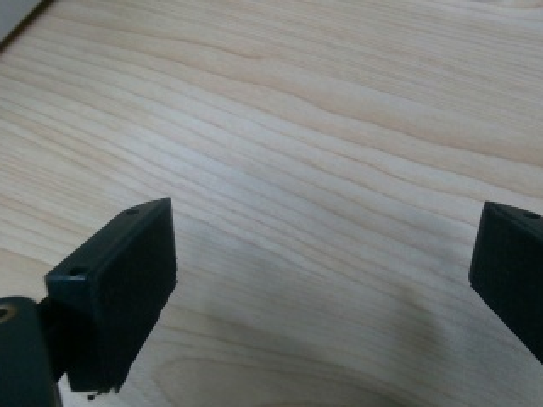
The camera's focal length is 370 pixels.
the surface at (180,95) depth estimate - 6 in.
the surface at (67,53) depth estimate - 7 in.
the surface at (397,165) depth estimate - 5 in.
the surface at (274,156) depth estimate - 6 in.
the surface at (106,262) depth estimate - 3 in.
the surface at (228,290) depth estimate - 5 in.
